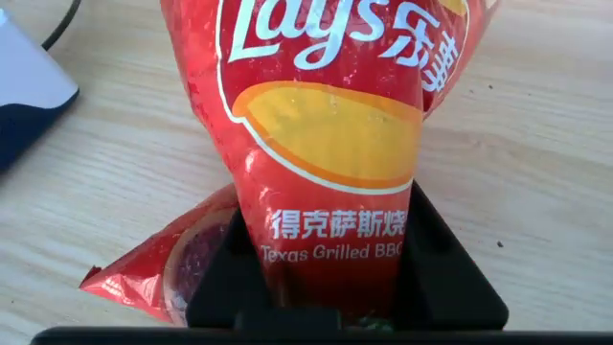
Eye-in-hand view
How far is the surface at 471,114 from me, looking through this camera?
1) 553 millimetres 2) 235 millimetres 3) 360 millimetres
2)
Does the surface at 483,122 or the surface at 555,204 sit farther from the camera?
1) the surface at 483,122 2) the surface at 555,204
1)
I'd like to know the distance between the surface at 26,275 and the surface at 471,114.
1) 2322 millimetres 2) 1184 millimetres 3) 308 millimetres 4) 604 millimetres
3)
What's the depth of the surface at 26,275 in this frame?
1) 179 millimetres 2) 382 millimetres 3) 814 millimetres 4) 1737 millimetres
1)
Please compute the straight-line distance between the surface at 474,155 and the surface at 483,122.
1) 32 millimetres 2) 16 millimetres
1)
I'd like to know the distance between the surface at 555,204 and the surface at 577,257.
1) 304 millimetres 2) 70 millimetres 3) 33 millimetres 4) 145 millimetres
3)
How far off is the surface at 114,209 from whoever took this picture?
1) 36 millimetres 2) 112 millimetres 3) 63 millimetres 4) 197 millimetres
4)
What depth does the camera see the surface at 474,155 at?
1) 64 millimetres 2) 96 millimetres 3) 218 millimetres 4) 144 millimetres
3)
